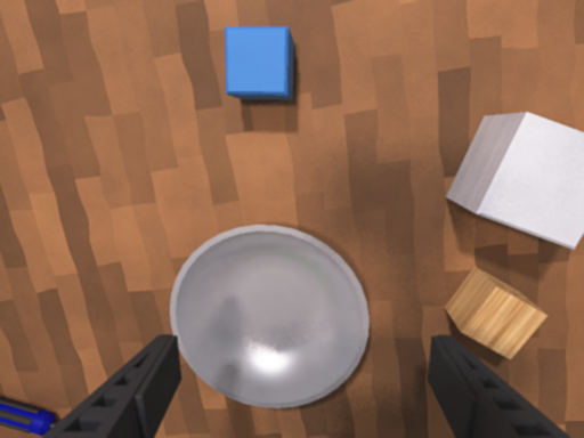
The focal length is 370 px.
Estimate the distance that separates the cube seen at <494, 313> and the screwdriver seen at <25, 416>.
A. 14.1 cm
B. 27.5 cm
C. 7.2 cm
B.
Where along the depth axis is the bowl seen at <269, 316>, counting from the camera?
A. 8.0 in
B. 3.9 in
A.
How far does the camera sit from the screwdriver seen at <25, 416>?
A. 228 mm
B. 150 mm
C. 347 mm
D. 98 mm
A.
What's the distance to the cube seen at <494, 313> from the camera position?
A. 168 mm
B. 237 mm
A.
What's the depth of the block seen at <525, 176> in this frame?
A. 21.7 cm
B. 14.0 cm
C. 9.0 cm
B.
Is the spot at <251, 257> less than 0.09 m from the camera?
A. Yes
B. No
B.
